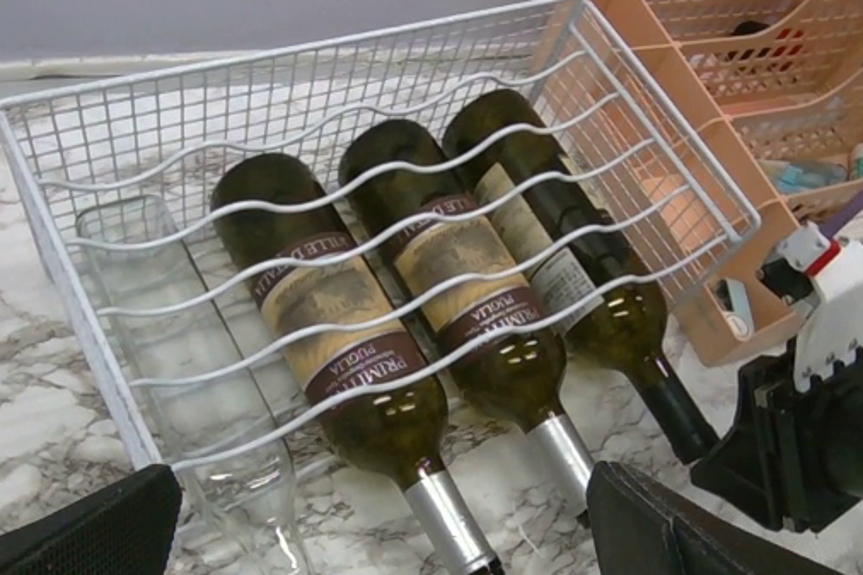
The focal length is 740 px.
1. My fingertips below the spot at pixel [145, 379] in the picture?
Yes.
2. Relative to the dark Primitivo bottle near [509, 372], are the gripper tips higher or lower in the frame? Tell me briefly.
The gripper tips are lower in the frame.
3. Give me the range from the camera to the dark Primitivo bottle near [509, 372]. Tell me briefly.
Approximately 44.5 cm.
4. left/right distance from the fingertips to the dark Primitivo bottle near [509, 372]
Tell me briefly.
Around 6.4 cm right.
